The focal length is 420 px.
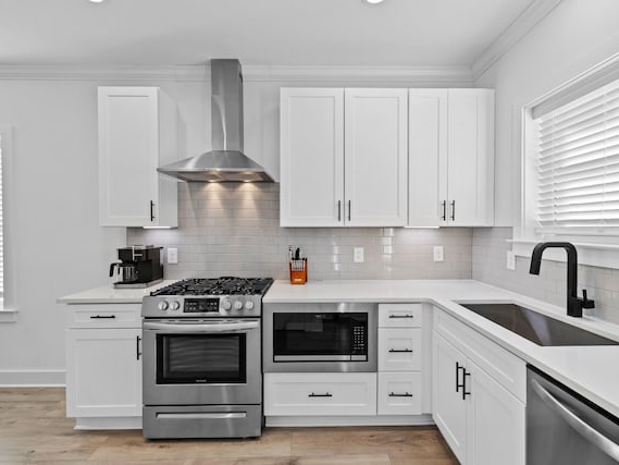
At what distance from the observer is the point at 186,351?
9.12 ft

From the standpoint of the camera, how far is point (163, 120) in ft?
10.6

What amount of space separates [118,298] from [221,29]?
6.33ft

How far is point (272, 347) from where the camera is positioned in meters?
2.82

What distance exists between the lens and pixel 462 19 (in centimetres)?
269

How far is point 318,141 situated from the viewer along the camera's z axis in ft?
10.4

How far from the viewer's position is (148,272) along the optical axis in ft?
10.7

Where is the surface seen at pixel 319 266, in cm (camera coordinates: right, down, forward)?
(8, 28, 356)

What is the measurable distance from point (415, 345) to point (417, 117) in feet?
5.47

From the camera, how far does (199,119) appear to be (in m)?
3.57

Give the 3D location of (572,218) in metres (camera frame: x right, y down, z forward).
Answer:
(1.43, -0.08, 2.27)

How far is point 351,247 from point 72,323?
212 cm

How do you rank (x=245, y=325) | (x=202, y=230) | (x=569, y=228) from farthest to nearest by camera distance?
(x=202, y=230) → (x=245, y=325) → (x=569, y=228)

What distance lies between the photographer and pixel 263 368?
111 inches

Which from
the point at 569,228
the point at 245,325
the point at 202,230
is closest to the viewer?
the point at 569,228

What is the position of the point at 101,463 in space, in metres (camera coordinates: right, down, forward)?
(-1.23, 1.37, 2.53)

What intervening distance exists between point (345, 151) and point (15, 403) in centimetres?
318

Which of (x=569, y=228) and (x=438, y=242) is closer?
(x=569, y=228)

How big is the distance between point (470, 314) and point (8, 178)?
3.74 metres

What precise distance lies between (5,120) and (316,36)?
8.84 ft

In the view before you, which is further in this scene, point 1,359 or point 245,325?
point 1,359

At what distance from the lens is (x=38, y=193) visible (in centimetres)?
360
